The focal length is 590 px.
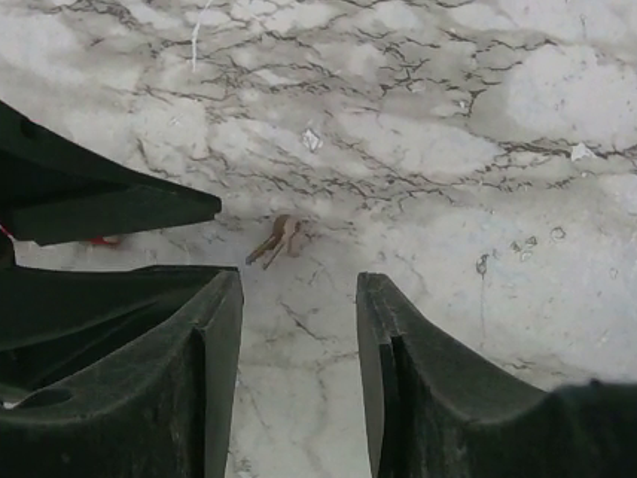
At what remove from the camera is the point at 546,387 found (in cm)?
25.9

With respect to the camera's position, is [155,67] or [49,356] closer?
[49,356]

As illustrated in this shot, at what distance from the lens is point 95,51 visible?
0.307 m

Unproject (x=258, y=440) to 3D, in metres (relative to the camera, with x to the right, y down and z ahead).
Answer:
(-0.029, 0.097, 0.288)

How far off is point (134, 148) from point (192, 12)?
7.6 cm

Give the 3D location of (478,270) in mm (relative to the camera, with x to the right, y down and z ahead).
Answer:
(72, 14, 265)

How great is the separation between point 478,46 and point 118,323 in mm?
195

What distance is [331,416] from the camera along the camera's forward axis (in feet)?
0.918

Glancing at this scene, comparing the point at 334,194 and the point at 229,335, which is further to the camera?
the point at 334,194

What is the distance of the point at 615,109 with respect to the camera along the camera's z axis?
253 mm

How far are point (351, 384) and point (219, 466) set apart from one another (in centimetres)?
16.5

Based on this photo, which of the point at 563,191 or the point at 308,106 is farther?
the point at 308,106

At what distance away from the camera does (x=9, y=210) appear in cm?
18.5

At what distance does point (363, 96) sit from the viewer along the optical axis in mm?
277

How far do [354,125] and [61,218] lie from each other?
139mm

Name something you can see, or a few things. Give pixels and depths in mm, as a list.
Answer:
- small key (276, 239): 286 mm

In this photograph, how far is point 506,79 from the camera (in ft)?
0.862

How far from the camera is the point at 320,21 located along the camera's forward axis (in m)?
0.281
